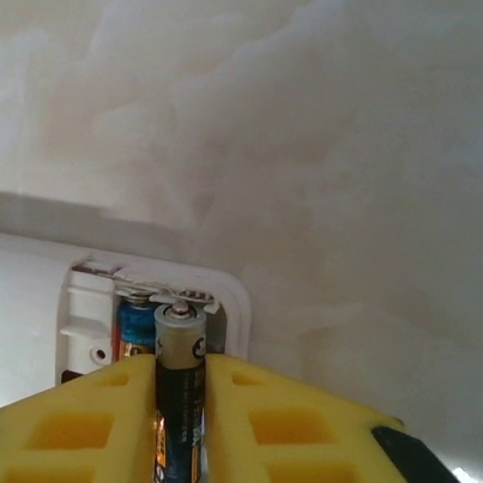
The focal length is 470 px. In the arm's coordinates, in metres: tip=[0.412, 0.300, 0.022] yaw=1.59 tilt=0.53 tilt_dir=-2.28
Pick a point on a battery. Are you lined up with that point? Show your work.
Battery: pixel (181, 324)
Where the gripper would land: (183, 378)
Gap right in the image ~ 0.001 m
Gap up in the image ~ 0.012 m
Image right, in the arm's axes = (cos(yaw), sin(yaw)) = (cos(1.59), sin(1.59)) = (-0.019, 1.000)
Image up, in the arm's axes = (-sin(yaw), cos(yaw)) = (-1.000, -0.019)
Move = gap right * image right + gap up * image up = 0.001 * (-0.019, 1.000) + 0.012 * (-1.000, -0.019) = (-0.012, 0.001) m
New position = tip + move = (0.412, 0.300) + (-0.012, 0.001) = (0.400, 0.301) m
Distance to move = sqrt((-0.012)**2 + 0.001**2) = 0.012 m
Lined up (within 0.02 m)? 0.012 < 0.02, so yes
